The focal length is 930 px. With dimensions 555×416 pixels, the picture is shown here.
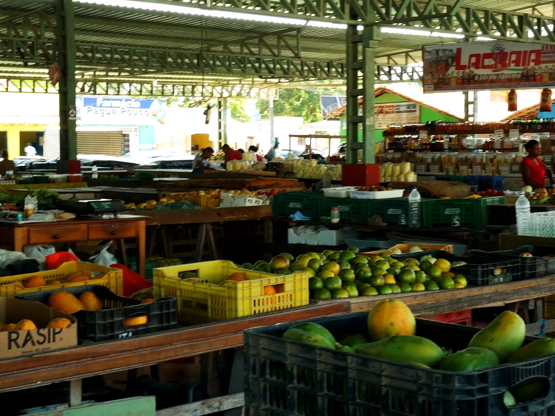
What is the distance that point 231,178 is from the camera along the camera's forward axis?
15.7 m

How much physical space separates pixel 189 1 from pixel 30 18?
8.07 meters

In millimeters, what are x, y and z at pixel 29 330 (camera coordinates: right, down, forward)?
(-936, 460, 3484)

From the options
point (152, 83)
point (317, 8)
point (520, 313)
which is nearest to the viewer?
point (520, 313)

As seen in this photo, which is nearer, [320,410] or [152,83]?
[320,410]

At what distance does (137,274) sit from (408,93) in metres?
31.4

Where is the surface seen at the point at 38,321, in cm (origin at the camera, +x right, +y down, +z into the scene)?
(-97, 46, 375)

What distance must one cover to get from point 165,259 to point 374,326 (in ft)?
26.1

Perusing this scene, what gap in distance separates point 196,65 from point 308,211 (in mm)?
17572

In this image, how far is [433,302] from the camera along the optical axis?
188 inches

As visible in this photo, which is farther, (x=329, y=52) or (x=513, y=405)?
(x=329, y=52)

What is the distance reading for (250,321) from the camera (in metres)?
4.05

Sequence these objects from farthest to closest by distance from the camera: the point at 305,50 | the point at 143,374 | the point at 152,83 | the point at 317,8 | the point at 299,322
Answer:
the point at 152,83 → the point at 305,50 → the point at 317,8 → the point at 143,374 → the point at 299,322

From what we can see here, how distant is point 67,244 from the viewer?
8869 mm

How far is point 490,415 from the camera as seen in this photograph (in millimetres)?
1819

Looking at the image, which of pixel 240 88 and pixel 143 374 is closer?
pixel 143 374

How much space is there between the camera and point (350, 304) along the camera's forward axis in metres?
4.49

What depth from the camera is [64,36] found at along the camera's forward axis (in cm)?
1498

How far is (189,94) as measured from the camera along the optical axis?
36.5 metres

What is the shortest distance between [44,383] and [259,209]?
25.2 feet

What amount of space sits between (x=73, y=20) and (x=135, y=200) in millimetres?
4314

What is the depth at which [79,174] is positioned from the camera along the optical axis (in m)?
15.0

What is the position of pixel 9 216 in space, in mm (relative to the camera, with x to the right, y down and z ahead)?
(-2413, 77, 8315)
